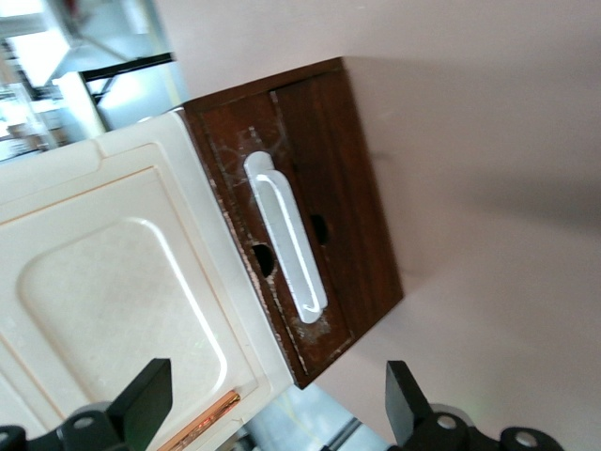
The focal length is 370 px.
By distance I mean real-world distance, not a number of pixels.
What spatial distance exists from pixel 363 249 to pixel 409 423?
0.373 m

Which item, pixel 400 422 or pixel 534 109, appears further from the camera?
pixel 534 109

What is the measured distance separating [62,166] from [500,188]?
391mm

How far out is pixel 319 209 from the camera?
0.431 meters

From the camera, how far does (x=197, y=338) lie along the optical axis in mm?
369

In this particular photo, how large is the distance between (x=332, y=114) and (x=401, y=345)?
0.413m

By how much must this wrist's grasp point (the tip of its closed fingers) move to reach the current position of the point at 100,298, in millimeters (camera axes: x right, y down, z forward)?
(-163, 6, 149)

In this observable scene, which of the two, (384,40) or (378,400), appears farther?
(378,400)

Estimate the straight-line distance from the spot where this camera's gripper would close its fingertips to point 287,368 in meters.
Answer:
0.299

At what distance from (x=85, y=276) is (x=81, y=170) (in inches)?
3.46

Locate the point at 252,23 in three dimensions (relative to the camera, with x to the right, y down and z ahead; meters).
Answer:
(-0.073, -0.294, 0.515)

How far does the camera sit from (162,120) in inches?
12.86

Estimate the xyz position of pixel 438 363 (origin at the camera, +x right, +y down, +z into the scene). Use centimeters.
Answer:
(21.3, 20.9, 57.3)

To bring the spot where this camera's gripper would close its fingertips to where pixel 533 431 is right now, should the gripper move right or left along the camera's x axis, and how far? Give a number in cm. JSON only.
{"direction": "right", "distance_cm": 7.5}

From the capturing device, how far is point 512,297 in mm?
408

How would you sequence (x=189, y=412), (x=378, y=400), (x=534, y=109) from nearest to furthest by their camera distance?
(x=534, y=109), (x=189, y=412), (x=378, y=400)

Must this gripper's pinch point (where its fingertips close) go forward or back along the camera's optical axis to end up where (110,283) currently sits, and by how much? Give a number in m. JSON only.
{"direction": "forward", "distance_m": 0.152}

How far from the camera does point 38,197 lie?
278mm

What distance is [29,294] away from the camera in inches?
11.04

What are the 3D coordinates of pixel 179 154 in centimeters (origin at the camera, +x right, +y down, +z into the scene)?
(-11.5, -7.1, 33.7)

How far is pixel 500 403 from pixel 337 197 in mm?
372

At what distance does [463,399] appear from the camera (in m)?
0.568

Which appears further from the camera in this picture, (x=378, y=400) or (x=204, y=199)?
(x=378, y=400)

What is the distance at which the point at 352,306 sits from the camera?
48.7 cm

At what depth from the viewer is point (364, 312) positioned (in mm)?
503

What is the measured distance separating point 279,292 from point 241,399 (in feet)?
0.417

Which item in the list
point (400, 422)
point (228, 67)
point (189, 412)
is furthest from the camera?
point (228, 67)
